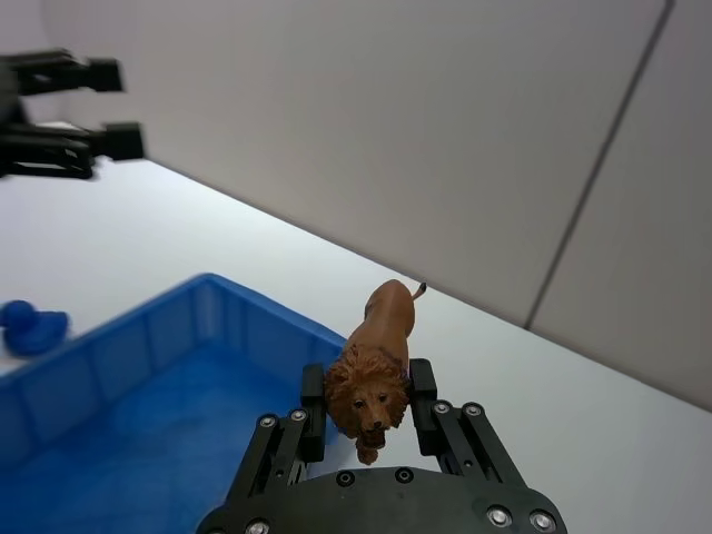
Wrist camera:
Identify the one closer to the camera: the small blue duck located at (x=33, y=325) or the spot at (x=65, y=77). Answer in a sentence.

The spot at (x=65, y=77) is closer.

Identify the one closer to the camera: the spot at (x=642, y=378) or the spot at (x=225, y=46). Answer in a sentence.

The spot at (x=642, y=378) is closer.

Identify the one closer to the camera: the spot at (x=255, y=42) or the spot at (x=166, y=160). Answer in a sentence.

The spot at (x=255, y=42) is closer.

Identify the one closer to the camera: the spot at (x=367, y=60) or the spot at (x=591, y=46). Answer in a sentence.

The spot at (x=591, y=46) is closer.

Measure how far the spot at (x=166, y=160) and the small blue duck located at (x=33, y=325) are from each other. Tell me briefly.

18.6 inches

